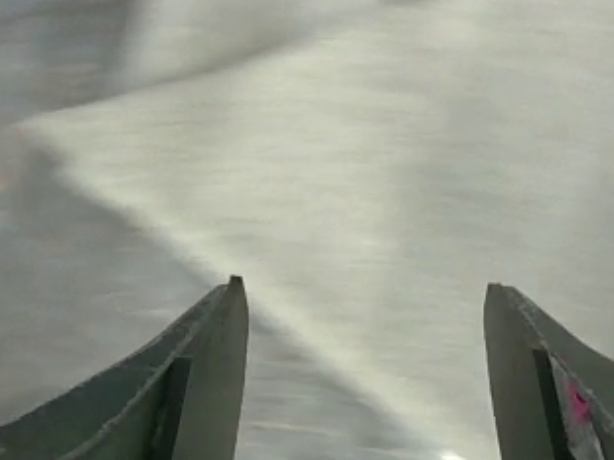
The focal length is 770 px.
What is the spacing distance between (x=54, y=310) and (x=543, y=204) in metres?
0.230

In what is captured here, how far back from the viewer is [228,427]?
0.131 metres

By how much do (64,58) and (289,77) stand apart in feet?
0.459

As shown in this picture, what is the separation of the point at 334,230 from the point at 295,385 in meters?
0.068

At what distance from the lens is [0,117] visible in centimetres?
38.9

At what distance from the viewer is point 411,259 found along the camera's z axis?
0.241m

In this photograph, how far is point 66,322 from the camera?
0.357 m

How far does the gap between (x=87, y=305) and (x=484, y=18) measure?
0.691 ft

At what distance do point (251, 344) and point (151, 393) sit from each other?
0.664ft

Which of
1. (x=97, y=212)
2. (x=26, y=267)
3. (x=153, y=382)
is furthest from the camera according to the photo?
(x=26, y=267)

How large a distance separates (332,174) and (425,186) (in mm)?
31

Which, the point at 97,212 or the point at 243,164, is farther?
the point at 97,212

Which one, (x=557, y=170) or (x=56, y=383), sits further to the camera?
(x=56, y=383)

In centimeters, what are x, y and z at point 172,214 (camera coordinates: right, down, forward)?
(-4.8, -0.6, 28.8)

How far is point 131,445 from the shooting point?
0.082 metres

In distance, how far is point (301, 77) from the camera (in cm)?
27.3

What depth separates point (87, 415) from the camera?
9.0 centimetres

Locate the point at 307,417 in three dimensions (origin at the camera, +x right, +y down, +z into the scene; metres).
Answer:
(0.001, 0.067, 0.282)

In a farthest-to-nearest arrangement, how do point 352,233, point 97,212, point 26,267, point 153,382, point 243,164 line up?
point 26,267, point 97,212, point 243,164, point 352,233, point 153,382

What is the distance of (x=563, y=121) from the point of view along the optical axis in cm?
23.1

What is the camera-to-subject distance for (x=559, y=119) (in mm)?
232

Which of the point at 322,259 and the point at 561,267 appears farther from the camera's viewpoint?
the point at 322,259

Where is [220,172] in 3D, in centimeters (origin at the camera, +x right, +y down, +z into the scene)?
(-3.1, -2.1, 28.2)
